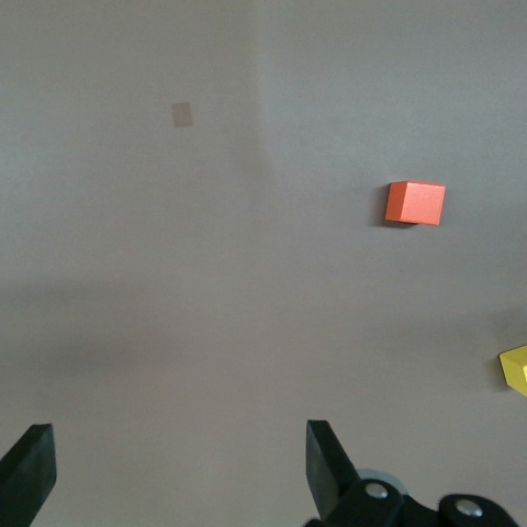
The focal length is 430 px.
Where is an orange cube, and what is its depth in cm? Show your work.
Pixel: (415, 202)
Opposite edges: (412, 223), (418, 182)
Span in the image = √((418 − 412)² + (223 − 182)²) = 41 px
Physical span ≈ 5.0 cm
Depth = focal length × physical span / span in the image = 430 × 5.0 / 41 = 52.4 cm
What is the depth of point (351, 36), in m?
0.528
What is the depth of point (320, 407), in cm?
60.3
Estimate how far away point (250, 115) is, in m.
0.543
